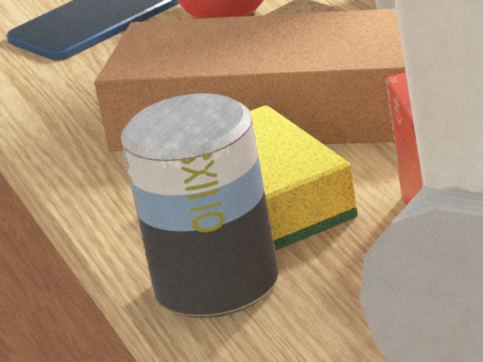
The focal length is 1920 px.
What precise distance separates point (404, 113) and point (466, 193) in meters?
0.313

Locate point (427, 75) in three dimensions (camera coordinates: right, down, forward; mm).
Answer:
(76, -43, 780)

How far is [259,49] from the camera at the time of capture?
1271 millimetres

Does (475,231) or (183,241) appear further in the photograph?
(183,241)

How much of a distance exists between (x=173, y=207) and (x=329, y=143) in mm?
223

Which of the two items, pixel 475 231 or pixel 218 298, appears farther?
pixel 218 298

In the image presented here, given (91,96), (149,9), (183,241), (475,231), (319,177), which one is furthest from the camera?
(149,9)

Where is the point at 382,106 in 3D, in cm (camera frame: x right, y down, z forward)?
(9.0, -4.8, 123.0)

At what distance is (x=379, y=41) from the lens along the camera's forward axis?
1252mm

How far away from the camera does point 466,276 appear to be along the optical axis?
79.4 cm

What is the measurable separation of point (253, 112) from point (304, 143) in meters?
0.060

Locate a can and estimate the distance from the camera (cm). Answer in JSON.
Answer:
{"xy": [201, 204], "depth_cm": 105.2}

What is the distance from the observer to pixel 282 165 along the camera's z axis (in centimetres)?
115.7

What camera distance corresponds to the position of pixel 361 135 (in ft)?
4.083

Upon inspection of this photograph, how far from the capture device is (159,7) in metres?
1.483

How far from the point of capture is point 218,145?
1042 mm

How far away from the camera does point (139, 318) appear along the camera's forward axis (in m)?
1.103

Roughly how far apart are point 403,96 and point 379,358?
168mm
